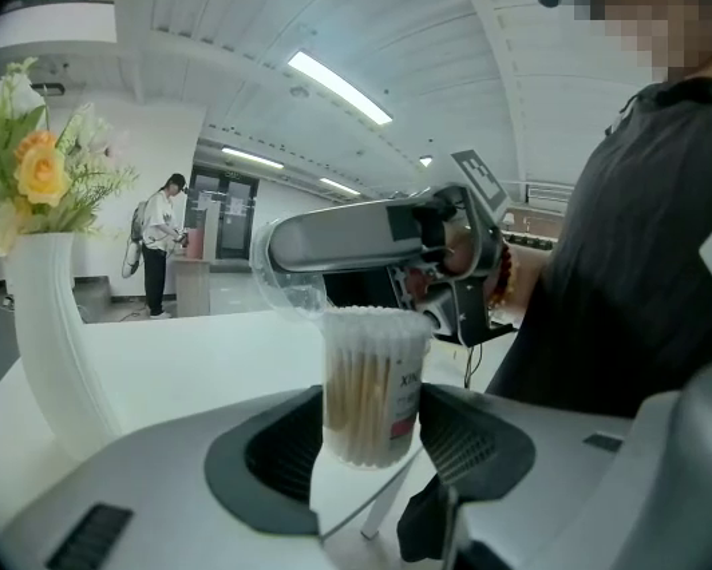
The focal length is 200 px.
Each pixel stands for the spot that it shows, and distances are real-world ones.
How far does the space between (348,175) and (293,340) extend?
5.18 meters

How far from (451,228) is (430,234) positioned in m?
0.02

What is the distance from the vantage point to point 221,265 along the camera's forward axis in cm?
470.6

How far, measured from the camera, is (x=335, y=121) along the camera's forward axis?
252.0cm

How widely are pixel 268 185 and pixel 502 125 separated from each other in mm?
5311

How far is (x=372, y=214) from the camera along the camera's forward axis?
0.292 ft

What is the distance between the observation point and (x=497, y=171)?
9.423ft

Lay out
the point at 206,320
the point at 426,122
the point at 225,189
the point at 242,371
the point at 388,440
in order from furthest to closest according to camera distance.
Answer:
the point at 225,189
the point at 426,122
the point at 206,320
the point at 242,371
the point at 388,440

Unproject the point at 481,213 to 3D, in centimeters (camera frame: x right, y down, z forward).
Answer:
(8.2, -4.8, 11.6)

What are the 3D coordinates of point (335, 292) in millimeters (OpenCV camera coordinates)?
(-17, 6, 163)

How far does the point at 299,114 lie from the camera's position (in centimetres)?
240.5

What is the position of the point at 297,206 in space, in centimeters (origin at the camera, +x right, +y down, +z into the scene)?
(-168.1, -224.7, 551.3)

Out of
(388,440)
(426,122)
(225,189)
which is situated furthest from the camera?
(225,189)

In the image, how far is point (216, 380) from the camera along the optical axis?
0.29 meters

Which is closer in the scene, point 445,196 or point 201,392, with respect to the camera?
point 445,196

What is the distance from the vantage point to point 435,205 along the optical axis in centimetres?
11.3

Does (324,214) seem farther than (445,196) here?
No

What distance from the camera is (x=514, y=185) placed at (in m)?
2.95

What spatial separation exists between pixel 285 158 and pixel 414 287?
189.58 inches

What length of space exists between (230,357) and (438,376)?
1.91 meters

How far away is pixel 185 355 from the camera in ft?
1.09

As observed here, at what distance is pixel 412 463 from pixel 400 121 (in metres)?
3.27

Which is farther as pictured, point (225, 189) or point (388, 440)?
point (225, 189)
